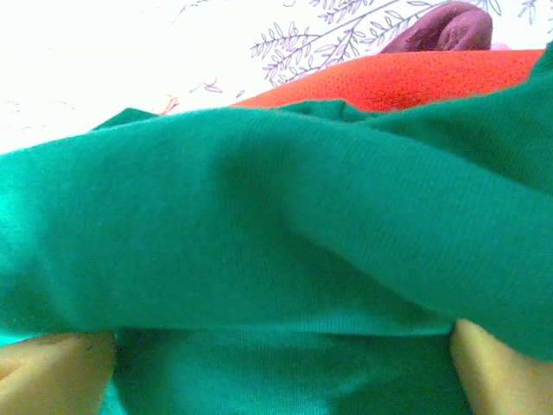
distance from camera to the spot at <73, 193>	7.1 centimetres
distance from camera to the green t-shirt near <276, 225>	7.0 centimetres
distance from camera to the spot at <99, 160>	6.9 centimetres
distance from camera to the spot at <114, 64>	19.8 centimetres
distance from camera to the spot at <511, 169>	6.7 centimetres
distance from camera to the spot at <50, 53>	21.4 centimetres
